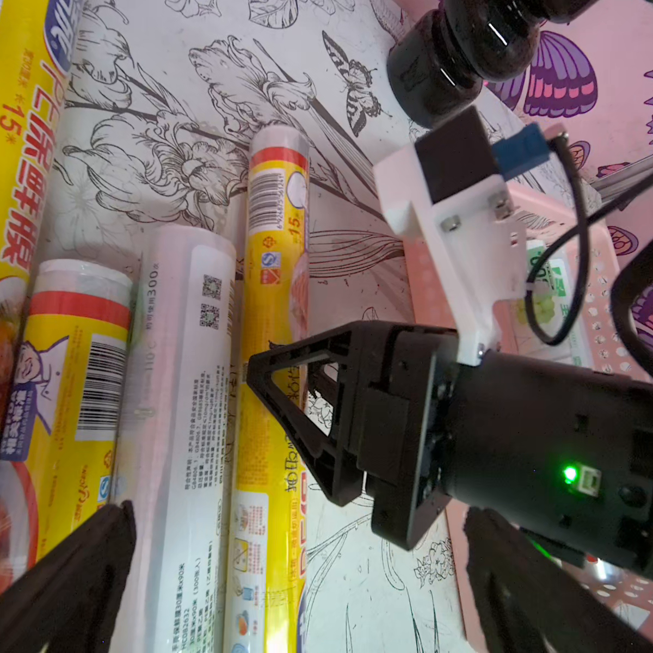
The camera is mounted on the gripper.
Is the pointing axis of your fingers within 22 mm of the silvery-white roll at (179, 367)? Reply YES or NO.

NO

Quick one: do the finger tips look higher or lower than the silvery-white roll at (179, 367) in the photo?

lower

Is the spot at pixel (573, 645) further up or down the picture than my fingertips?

down

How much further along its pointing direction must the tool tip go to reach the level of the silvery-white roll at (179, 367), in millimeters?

70

